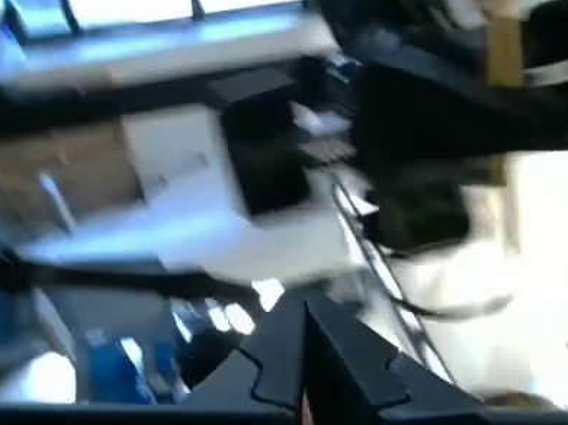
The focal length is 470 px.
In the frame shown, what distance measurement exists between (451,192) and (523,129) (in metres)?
0.105

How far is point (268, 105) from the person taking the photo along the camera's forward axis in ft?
0.715

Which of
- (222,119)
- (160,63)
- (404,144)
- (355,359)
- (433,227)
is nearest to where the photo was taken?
(355,359)

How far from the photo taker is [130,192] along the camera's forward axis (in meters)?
3.674

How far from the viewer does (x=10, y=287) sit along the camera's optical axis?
64.8 centimetres

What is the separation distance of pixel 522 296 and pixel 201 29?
2700 mm

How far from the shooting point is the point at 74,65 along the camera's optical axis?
3.076 metres

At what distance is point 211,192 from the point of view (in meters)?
3.770

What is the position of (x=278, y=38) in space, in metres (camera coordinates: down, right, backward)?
(-1.253, -0.049, -3.432)

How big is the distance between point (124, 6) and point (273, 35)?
1.053 meters

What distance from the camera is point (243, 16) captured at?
135.24 inches

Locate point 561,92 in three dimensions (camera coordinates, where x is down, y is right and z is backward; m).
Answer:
(-0.056, 0.130, -0.229)

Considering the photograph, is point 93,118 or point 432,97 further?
point 93,118

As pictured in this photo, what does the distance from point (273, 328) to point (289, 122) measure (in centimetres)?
15.3

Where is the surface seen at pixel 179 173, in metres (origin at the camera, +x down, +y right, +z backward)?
(-0.319, -0.862, -3.826)

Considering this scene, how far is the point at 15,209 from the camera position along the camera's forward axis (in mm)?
3015

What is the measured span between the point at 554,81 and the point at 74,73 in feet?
11.028

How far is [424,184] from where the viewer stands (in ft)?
0.819

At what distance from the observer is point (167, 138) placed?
12.022 feet

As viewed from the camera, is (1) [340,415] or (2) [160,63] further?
(2) [160,63]

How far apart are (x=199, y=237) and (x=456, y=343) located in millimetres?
1999

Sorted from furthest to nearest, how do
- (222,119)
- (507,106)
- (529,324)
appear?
(529,324)
(222,119)
(507,106)

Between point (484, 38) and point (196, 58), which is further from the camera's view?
point (196, 58)
